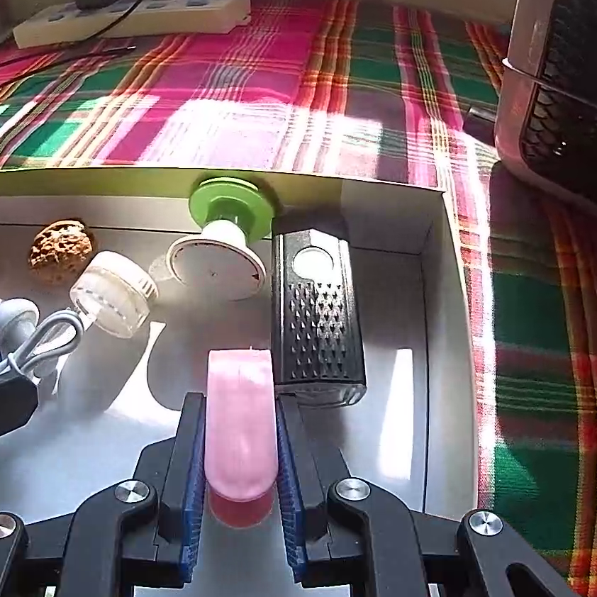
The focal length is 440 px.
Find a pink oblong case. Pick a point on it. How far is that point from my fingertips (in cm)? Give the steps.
Where the fingertips would meet: at (238, 417), depth ≈ 12.9 cm
Pink oblong case: at (239, 425), depth ≈ 10.3 cm
Ahead = object depth − fingertip depth = 10.3 − 12.9 = -2.6 cm
Right of the fingertips ≈ 0.0 cm
Down from the fingertips ≈ -0.5 cm
Straight-line distance = √(ahead² + right² + down²) = √((-2.6)² + 0.0² + (-0.5)²) = 2.6 cm
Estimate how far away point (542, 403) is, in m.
0.12
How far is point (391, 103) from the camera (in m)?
0.24
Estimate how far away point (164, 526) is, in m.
0.07
